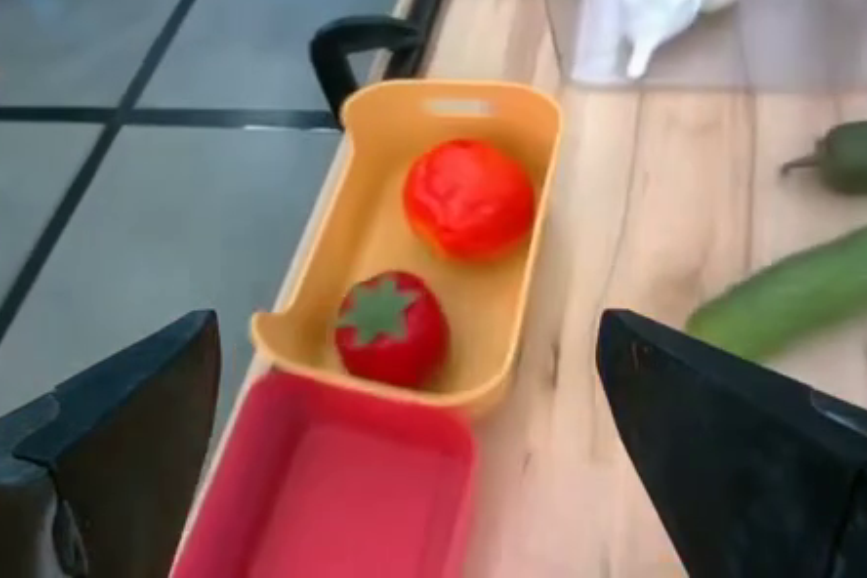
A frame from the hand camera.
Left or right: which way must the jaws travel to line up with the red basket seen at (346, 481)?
left
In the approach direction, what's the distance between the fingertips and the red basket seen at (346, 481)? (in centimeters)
approximately 19.7 cm
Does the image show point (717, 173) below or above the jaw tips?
above
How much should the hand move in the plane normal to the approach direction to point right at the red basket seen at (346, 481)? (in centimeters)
left: 1.4 cm, then down: 20.4 cm
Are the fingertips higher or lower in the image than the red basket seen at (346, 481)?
higher
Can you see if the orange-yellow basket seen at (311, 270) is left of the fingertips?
yes
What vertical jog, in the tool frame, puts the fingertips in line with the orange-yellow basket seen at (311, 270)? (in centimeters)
down: 10.2 cm
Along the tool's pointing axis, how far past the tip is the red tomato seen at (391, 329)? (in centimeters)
approximately 20.7 cm
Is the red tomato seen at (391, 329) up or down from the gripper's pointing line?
down
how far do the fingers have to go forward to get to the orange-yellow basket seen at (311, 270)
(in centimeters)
approximately 27.0 cm
